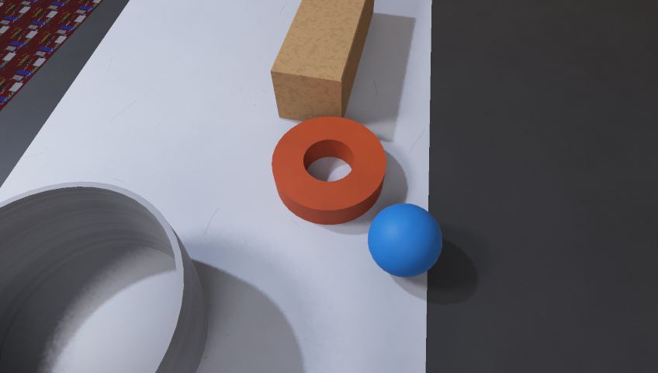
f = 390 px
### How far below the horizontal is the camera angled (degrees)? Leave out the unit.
58

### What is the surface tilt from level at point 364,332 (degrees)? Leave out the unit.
0

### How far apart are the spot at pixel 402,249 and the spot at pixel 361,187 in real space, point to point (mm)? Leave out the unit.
52

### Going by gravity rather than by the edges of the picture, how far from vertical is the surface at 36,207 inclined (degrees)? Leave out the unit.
3

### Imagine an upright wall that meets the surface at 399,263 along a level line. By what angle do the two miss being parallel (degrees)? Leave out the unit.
27

